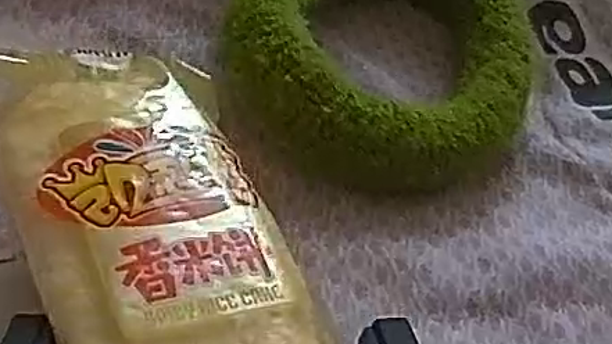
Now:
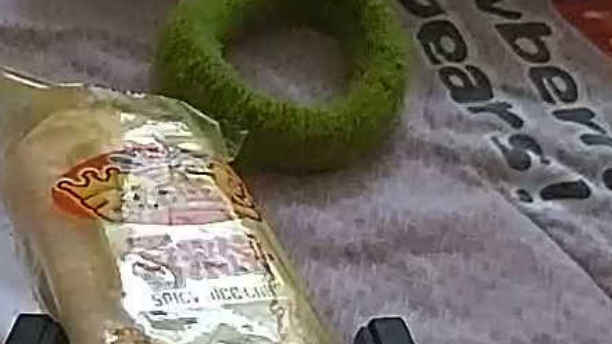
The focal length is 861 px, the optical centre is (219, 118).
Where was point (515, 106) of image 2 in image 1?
out of view
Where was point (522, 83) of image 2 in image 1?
out of view
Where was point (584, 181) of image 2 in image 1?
out of view
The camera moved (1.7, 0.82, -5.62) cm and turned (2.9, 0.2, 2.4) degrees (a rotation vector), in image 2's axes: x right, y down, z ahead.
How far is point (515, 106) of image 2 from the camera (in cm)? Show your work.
Match in image 1: out of view, so can't triangulate
Depth ≈ 25.9 cm
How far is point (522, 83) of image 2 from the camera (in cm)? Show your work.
Match in image 1: out of view, so can't triangulate
Depth ≈ 26.9 cm
